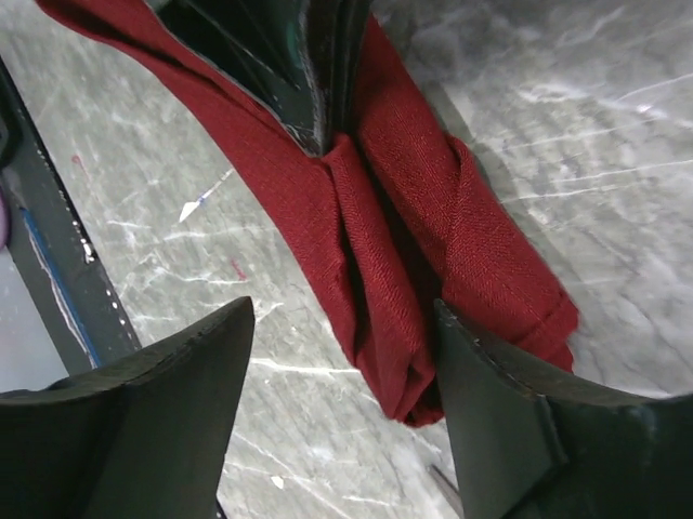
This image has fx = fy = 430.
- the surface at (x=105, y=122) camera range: 0.28 m
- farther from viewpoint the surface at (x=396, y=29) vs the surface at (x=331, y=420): the surface at (x=331, y=420)
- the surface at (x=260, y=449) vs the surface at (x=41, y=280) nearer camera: the surface at (x=260, y=449)
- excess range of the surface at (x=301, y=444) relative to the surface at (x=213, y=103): 0.05 m
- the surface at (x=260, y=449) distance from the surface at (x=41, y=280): 0.26 m
